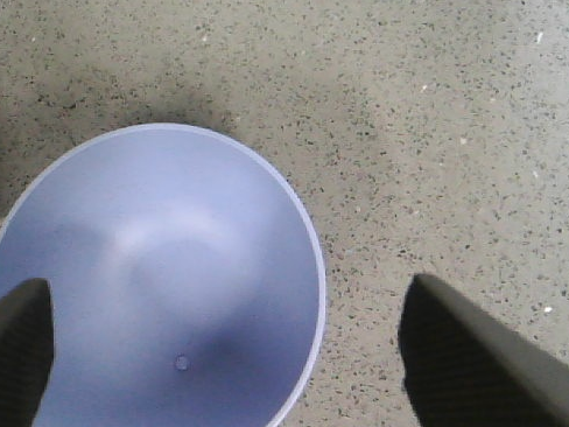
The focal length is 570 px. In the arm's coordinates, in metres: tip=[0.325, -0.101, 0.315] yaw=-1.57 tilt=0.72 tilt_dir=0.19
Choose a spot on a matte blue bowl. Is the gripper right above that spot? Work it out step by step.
Matte blue bowl: at (175, 247)
Going straight down, the gripper lands at: (290, 344)
Gap right in the image ≈ -0.064 m
Gap up in the image ≈ 0.054 m
Image right, in the arm's axes = (cos(yaw), sin(yaw)) = (cos(-1.57), sin(-1.57)) = (0.001, -1.000)
Image up, in the arm's axes = (-sin(yaw), cos(yaw)) = (1.000, 0.001)
Move = gap right · image right + gap up · image up = -0.064 · (0.001, -1.000) + 0.054 · (1.000, 0.001) = (0.054, 0.064) m
Target = tip + move = (0.325, -0.101) + (0.054, 0.064) = (0.379, -0.037) m
Length of the move = √(0.054² + 0.064²) = 0.084 m
Lined up (within 0.02 m)? 0.084 ≥ 0.02, so no
